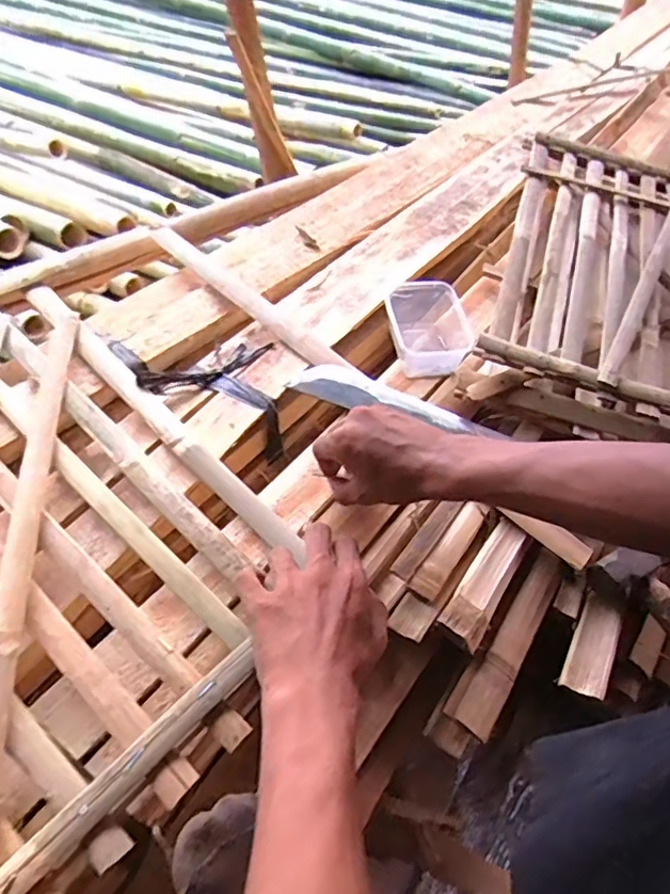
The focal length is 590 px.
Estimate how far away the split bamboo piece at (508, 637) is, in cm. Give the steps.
Edge pixels: (549, 556), (464, 727)
Physical size ≈ 16.4 cm
Size in the image = √((549 − 464)² + (727 − 556)²) = 191 px
Depth = focal length × physical size ÷ size in the image = 590 × 16.4 ÷ 191 = 50.7 cm
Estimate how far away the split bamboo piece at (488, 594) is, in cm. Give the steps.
Edge pixels: (519, 530), (455, 637)
Physical size ≈ 10.7 cm
Size in the image = √((519 − 455)² + (637 − 530)²) = 125 px
Depth = focal length × physical size ÷ size in the image = 590 × 10.7 ÷ 125 = 50.5 cm
